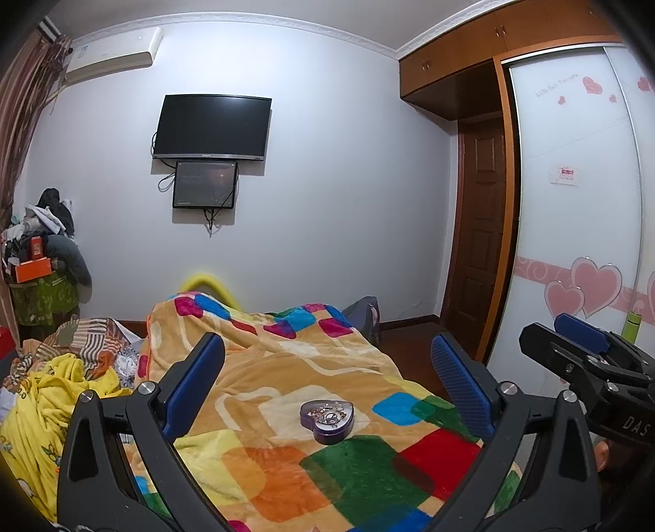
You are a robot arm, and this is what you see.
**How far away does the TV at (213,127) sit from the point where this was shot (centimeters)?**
126.5 centimeters

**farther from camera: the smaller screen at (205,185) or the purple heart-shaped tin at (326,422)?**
The smaller screen

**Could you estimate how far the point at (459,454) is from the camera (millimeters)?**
290 millimeters

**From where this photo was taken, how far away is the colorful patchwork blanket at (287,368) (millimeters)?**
540 millimeters

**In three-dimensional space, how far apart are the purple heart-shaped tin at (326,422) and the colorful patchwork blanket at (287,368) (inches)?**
7.4 inches

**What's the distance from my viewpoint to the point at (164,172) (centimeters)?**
127.2 centimeters

